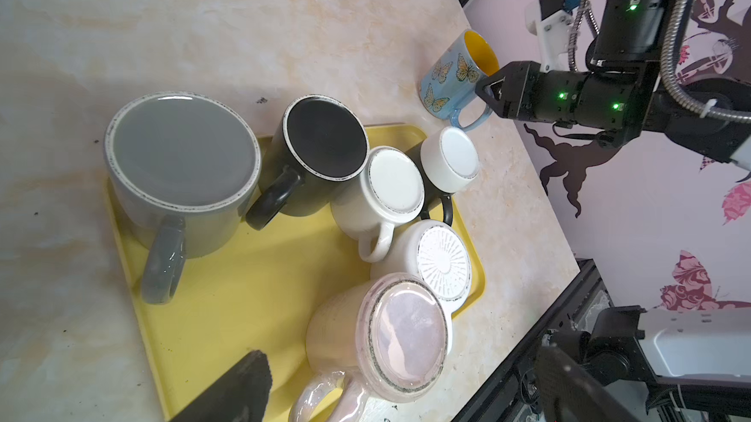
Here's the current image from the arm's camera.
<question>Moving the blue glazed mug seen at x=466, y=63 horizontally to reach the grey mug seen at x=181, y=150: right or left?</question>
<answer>left</answer>
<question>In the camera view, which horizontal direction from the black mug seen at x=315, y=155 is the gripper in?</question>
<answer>right</answer>
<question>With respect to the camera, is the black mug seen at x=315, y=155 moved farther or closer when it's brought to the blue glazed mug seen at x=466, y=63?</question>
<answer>farther</answer>
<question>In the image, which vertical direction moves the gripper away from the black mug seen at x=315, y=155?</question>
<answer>down</answer>
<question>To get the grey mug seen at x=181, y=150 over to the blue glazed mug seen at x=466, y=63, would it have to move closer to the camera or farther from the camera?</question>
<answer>farther</answer>
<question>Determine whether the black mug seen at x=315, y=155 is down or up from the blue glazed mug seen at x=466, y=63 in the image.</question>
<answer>down</answer>
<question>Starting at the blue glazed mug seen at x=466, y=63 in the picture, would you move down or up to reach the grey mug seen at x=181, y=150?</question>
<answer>down</answer>
